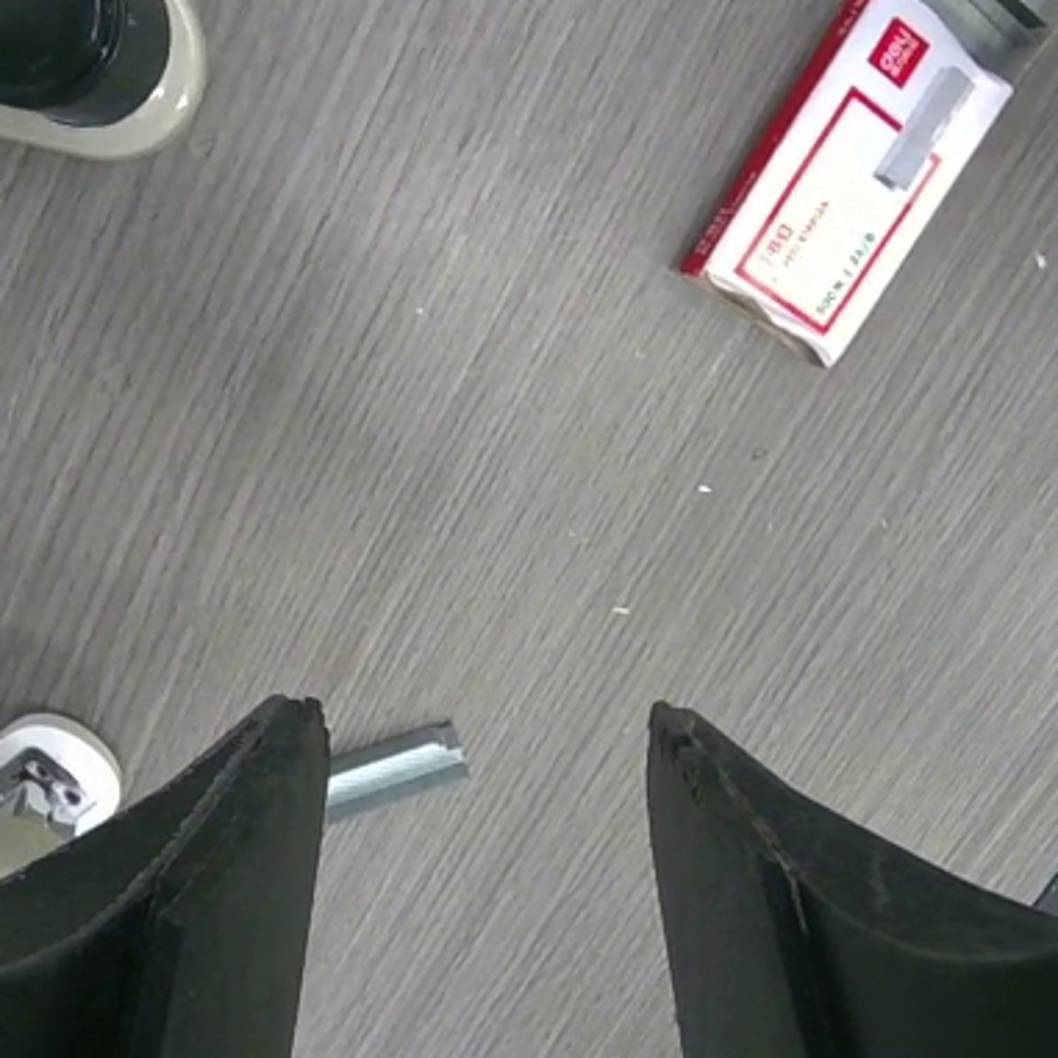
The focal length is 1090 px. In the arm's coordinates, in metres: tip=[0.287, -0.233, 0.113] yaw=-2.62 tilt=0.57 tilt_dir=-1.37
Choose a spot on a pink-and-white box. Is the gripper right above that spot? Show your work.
Pink-and-white box: at (887, 109)
Going straight down, the gripper lands at: (394, 520)
Gap right in the picture ~ 0.100 m
Gap up in the picture ~ 0.086 m
Picture right, in the arm's axes = (cos(yaw), sin(yaw)) = (cos(-2.62), sin(-2.62)) = (-0.867, -0.498)
Picture up, in the arm's axes = (-sin(yaw), cos(yaw)) = (0.498, -0.867)
Move = gap right * picture right + gap up * picture up = 0.100 * (-0.867, -0.498) + 0.086 * (0.498, -0.867) = (-0.044, -0.124) m
Goal = tip + move = (0.287, -0.233) + (-0.044, -0.124) = (0.243, -0.357) m
Distance to move = sqrt((-0.044)**2 + (-0.124)**2) = 0.132 m
Lined up (within 0.02 m)? 0.132 >= 0.02, so no
